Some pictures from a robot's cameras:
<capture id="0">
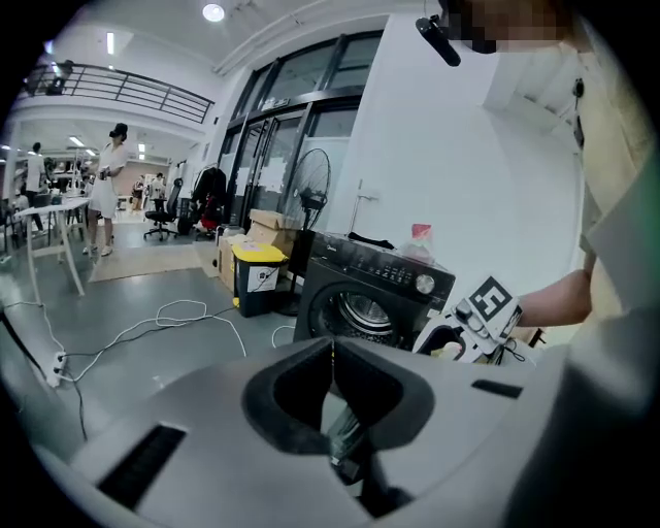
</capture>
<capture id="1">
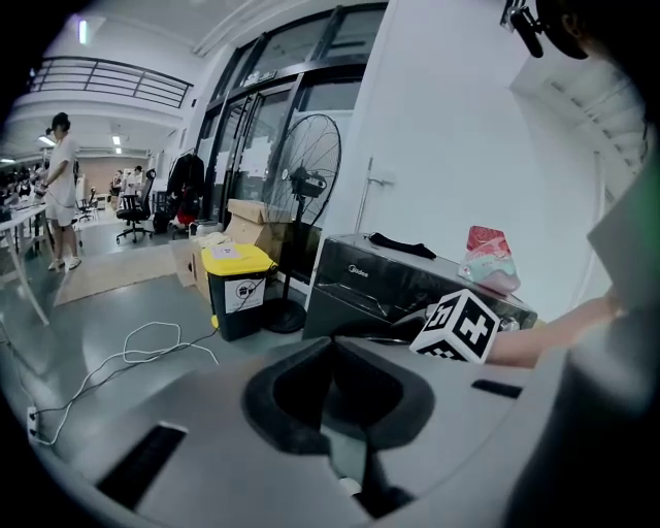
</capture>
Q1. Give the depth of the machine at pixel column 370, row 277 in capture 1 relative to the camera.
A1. 0.34 meters

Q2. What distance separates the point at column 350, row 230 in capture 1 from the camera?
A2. 1.11 meters

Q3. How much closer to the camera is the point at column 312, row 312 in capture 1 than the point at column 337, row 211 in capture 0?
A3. 1.01 meters

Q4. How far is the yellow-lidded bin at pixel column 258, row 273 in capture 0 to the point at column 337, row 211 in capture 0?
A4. 0.89 meters

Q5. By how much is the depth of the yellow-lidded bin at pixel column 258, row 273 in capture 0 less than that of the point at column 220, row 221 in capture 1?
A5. 1.04 meters

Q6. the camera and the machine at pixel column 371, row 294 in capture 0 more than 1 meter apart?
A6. no

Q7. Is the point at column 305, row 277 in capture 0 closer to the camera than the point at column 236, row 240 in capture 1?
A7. yes

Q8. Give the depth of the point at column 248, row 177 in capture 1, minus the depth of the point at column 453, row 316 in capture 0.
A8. 1.62 meters

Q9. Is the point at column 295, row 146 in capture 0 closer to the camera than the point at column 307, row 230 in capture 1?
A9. no

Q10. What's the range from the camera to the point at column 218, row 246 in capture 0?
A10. 1.60 meters

